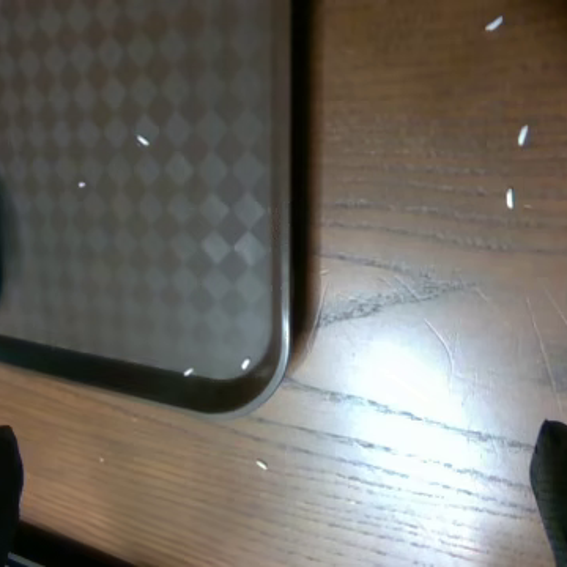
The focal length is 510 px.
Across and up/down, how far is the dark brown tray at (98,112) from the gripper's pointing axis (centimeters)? The gripper should go 8.9 cm to the left and 4.3 cm up.
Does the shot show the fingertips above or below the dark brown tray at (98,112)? The fingertips appear below the dark brown tray at (98,112) in the shot.
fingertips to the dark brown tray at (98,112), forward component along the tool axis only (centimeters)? 18.6 cm or so.
